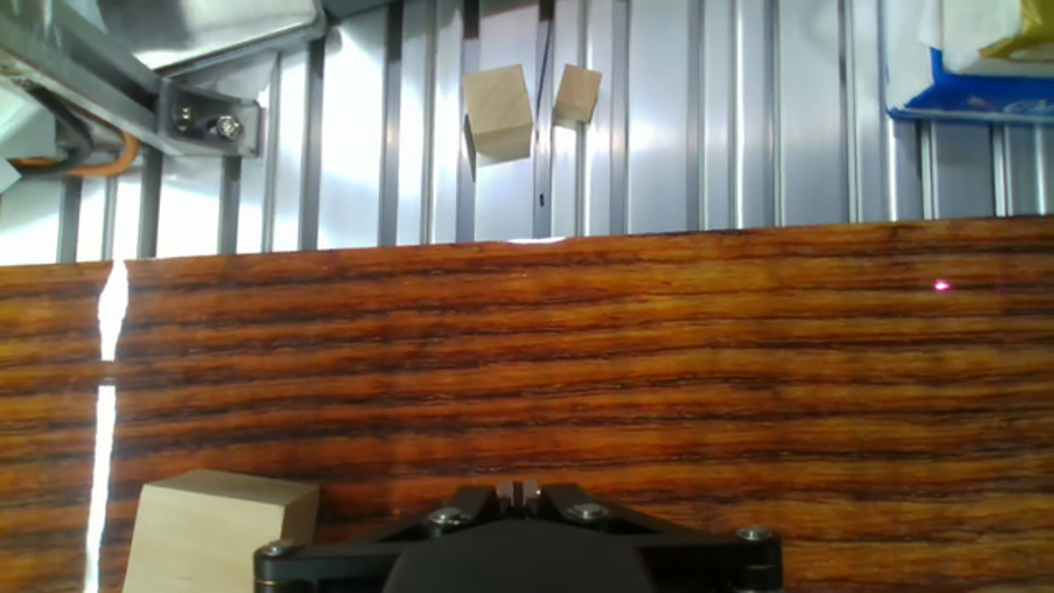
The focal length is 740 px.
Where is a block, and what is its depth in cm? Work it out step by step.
Position in the image: (580, 84)
Edges: (569, 125), (584, 70)
Size in the image = √((584 − 569)² + (125 − 70)²) = 57 px
True size ≈ 3.1 cm
Depth = focal length × true size / size in the image = 740 × 3.1 / 57 = 40.2 cm
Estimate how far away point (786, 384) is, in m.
0.379
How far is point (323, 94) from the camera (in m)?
0.391
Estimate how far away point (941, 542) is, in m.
0.374
